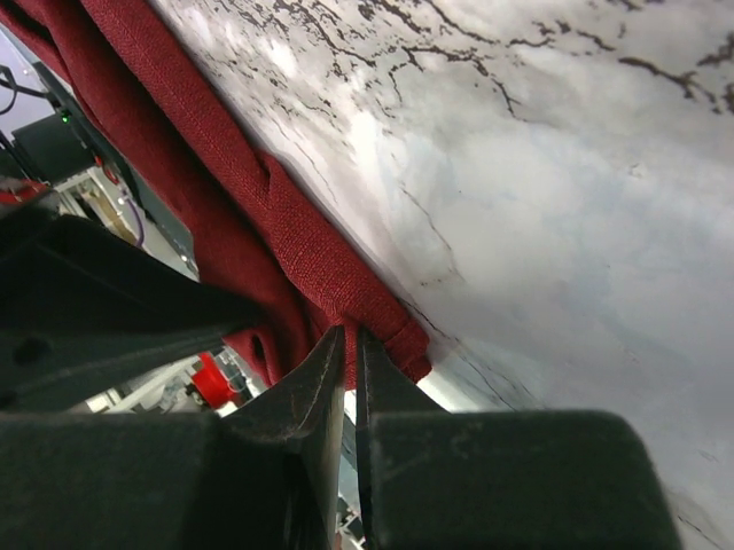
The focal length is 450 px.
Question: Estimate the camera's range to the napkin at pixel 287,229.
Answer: 135 millimeters.

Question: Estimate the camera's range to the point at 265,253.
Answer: 166 millimeters.

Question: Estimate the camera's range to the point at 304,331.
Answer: 172 millimeters.

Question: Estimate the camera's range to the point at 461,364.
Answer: 124 millimeters.

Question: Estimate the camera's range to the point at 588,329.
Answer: 78 millimeters.

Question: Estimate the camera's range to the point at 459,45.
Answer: 64 millimeters.

